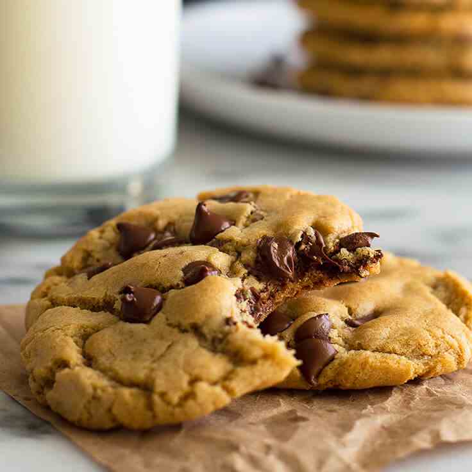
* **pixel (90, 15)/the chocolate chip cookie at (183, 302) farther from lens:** pixel (90, 15)
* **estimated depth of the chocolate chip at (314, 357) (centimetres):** 30.6
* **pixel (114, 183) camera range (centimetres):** 40.6
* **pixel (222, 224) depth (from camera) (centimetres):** 32.4
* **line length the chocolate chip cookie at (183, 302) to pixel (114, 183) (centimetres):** 11.4
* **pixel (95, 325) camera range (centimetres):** 30.6
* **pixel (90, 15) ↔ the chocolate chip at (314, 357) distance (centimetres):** 12.7
